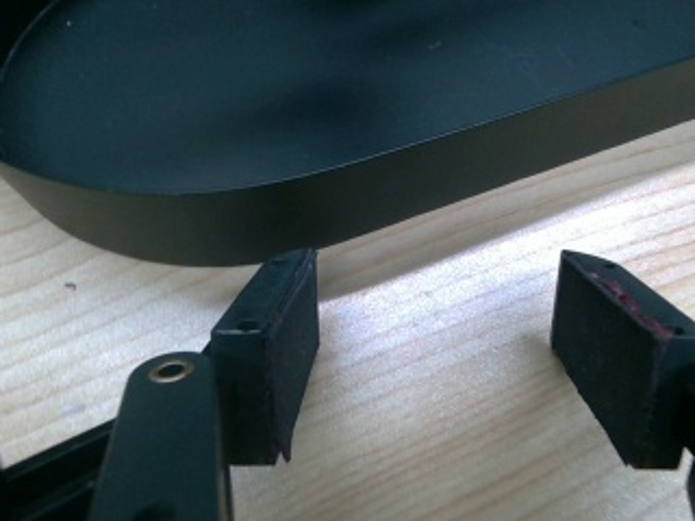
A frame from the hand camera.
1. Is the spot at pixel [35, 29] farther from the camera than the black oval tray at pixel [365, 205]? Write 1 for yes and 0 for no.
1
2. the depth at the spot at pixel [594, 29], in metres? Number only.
0.155
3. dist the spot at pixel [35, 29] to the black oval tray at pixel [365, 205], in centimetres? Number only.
13.6
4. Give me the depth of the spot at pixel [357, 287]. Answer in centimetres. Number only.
11.5
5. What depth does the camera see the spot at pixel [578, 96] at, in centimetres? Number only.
10.3
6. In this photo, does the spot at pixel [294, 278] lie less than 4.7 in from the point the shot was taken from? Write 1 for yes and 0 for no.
1
